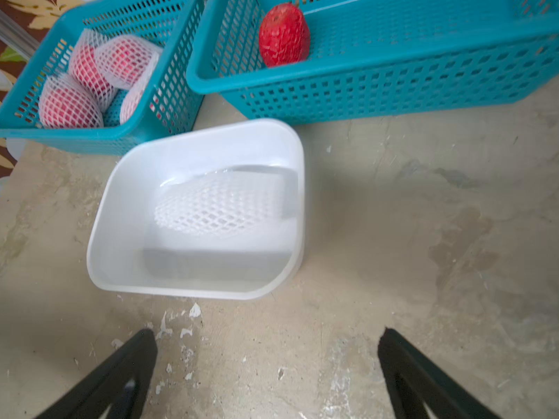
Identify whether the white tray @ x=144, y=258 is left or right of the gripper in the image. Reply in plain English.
To bring the tool in line with the white tray @ x=144, y=258, nudge it left.

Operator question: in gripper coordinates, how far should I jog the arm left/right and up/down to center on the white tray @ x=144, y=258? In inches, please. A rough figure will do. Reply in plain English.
The alignment correction needed for the white tray @ x=144, y=258 in the tool frame is 6 inches left and 4 inches down.

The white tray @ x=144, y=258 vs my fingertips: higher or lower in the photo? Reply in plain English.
The white tray @ x=144, y=258 is higher in the photo.

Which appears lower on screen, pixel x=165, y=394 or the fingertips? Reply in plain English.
In the image, pixel x=165, y=394 appears lower than the fingertips.

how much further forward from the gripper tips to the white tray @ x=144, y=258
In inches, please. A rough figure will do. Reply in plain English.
The fingertips would draw even with the white tray @ x=144, y=258 after a forward move of 7 inches.

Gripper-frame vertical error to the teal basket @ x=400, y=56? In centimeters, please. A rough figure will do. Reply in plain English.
In the gripper frame, the vertical correction needed to align with the teal basket @ x=400, y=56 is 10 centimeters up.

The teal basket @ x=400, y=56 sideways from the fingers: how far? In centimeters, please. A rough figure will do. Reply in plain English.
Measured sideways from the fingers, the position of the teal basket @ x=400, y=56 is 9 centimeters right.

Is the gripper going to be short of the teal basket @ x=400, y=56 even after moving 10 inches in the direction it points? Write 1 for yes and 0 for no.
0

